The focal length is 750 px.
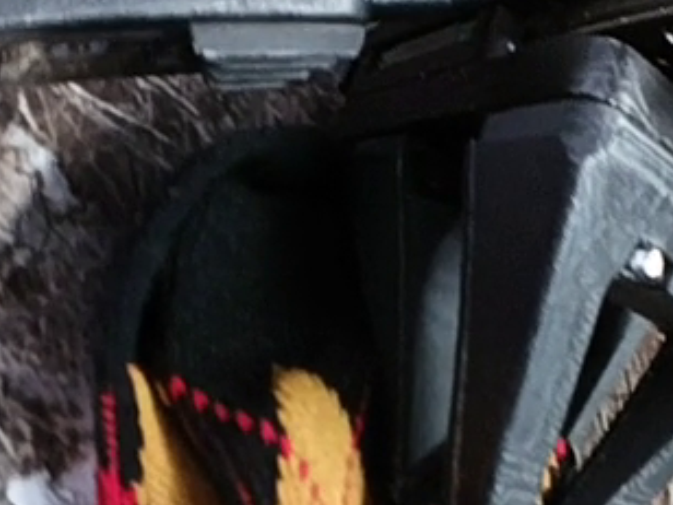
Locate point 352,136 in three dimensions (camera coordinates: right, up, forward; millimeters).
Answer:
(3, 20, 132)

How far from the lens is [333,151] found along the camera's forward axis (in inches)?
5.37

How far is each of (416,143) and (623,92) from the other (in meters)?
0.042

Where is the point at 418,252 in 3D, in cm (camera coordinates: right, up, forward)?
(1.3, 0.0, 11.7)

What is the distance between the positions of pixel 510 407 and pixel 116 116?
3.05 inches

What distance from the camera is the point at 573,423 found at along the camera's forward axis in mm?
125

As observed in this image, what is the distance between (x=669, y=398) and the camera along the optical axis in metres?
0.111

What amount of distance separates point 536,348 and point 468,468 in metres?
0.021

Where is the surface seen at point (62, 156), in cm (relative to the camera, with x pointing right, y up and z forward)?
(-4.2, 1.6, 11.1)

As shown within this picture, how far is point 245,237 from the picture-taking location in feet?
0.400

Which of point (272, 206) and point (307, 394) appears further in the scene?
point (272, 206)

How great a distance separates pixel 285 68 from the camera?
0.272 feet

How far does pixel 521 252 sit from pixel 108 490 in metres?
0.063

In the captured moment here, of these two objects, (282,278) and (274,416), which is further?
(282,278)

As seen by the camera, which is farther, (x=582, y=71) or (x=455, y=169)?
(x=455, y=169)

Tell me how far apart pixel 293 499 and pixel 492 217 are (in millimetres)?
46

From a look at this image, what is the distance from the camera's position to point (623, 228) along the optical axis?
0.291 ft

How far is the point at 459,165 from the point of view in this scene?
0.392 feet

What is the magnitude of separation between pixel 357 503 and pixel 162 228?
0.051 metres

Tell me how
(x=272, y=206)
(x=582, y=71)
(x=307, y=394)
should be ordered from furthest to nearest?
1. (x=272, y=206)
2. (x=307, y=394)
3. (x=582, y=71)

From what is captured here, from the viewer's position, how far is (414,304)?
4.54 inches

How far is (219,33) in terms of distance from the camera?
0.075m

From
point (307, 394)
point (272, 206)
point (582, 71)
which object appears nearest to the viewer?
point (582, 71)
